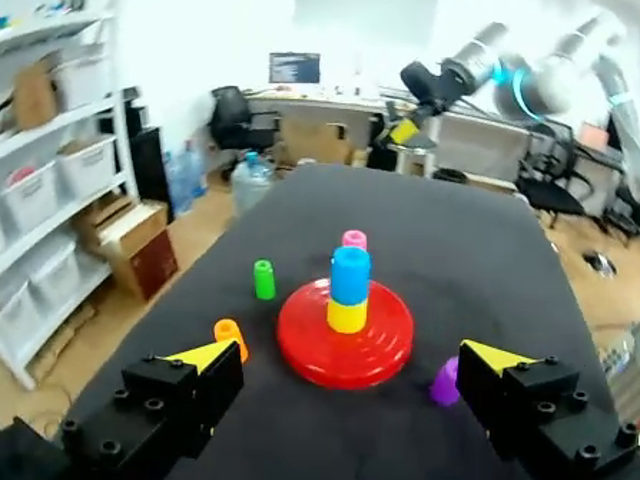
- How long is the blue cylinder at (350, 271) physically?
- ~2.6 inches
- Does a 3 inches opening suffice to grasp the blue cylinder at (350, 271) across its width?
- yes
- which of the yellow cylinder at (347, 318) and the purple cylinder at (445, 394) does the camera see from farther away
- the yellow cylinder
